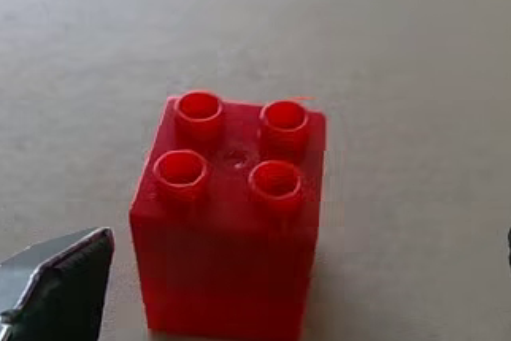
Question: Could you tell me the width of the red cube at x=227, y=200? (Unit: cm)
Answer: 3.0

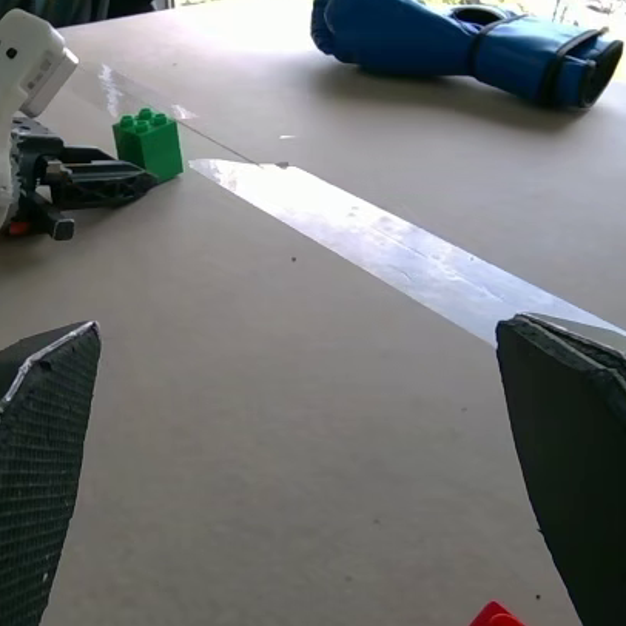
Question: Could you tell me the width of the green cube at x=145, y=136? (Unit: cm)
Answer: 3.9

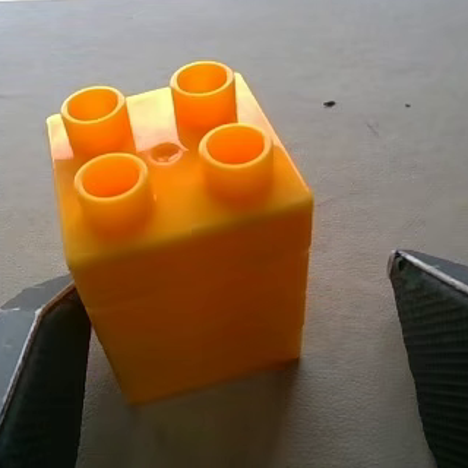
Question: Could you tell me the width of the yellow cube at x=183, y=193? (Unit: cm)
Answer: 3.3

